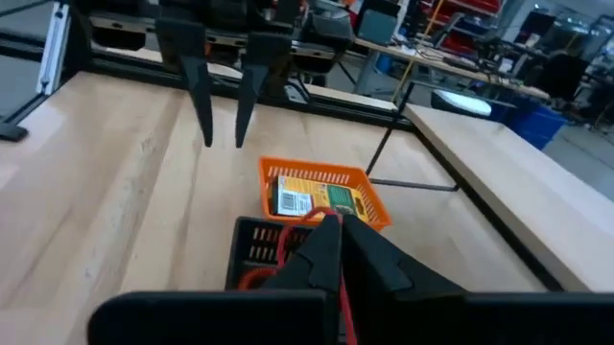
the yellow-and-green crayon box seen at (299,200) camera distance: 14.6 inches
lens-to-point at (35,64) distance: 21.1 inches
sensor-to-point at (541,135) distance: 115.3 inches
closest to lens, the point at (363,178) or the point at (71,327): the point at (71,327)
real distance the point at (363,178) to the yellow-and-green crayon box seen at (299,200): 4.4 inches
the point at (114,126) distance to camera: 18.3 inches
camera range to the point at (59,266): 10.8 inches
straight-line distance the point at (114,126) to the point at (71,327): 12.3 inches
